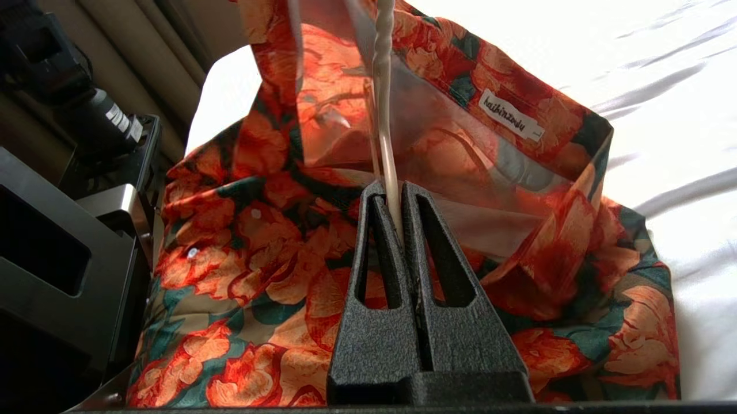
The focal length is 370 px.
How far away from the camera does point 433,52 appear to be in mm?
245

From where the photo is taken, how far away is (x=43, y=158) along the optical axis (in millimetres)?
1398

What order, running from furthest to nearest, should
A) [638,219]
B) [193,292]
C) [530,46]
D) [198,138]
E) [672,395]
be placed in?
[198,138], [530,46], [193,292], [638,219], [672,395]

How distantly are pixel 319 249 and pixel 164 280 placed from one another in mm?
202

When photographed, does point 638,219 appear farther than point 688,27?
No

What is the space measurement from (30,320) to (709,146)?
62.5 cm

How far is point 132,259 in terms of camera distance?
48.4cm

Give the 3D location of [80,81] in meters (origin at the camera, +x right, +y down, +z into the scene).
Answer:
(-0.446, -0.197, 0.566)

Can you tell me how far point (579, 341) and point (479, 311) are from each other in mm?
206

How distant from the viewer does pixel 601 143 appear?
0.262 m

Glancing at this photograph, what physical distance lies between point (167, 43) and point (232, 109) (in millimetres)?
1058

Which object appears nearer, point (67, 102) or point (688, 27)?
point (688, 27)

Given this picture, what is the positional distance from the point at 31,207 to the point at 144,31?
130.8 centimetres

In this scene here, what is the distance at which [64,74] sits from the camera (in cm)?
54.7

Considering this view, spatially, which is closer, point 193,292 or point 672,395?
point 672,395

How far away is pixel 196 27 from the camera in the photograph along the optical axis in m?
1.422

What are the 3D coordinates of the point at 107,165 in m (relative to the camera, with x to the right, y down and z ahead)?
(-0.442, -0.074, 0.620)

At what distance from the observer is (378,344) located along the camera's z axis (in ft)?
0.249

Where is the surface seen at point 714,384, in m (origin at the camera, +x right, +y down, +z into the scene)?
(0.213, 0.108, 0.226)

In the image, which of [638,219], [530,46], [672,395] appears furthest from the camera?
[530,46]

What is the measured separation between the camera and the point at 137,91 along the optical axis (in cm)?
150.1

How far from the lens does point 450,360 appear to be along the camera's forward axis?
0.071m

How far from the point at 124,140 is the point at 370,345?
0.707m
